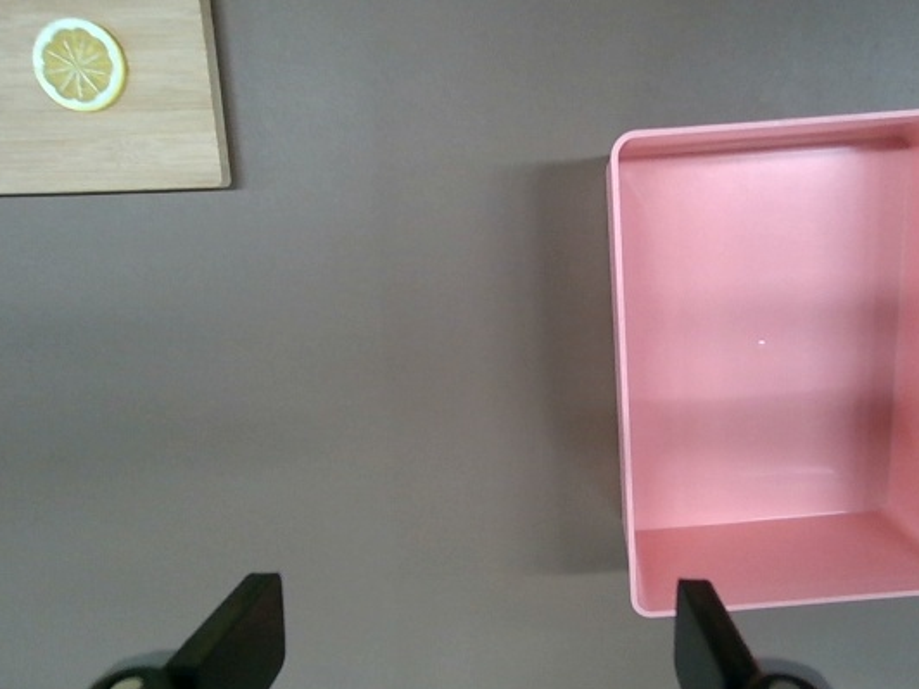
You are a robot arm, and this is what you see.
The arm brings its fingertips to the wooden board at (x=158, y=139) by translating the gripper 24.3 cm to the left, 16.9 cm up and 31.9 cm forward.
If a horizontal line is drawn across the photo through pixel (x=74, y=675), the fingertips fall above it.
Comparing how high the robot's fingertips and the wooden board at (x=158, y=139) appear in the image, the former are lower.
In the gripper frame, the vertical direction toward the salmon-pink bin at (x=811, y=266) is up.
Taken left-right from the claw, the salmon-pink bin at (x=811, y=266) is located 22.6 cm to the right.
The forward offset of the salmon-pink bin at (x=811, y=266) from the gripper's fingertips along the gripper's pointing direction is 34.7 cm.
